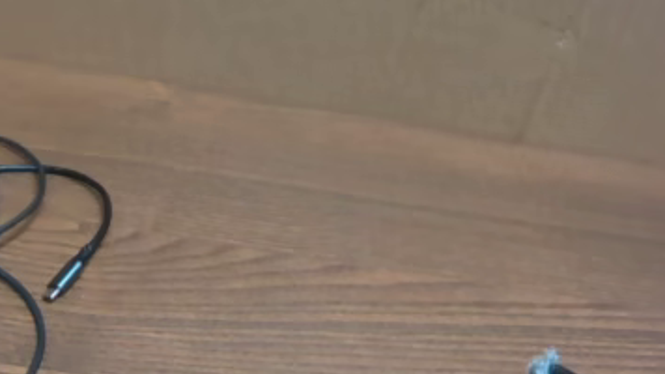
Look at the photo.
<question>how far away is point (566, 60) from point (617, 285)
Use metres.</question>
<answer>0.255 m</answer>
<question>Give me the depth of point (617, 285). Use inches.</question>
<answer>18.8 in</answer>
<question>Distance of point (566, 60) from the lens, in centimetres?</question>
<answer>64.0 cm</answer>
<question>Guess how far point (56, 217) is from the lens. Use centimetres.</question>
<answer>37.4 cm</answer>
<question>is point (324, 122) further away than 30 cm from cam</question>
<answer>Yes</answer>
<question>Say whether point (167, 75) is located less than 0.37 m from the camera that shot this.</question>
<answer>No</answer>
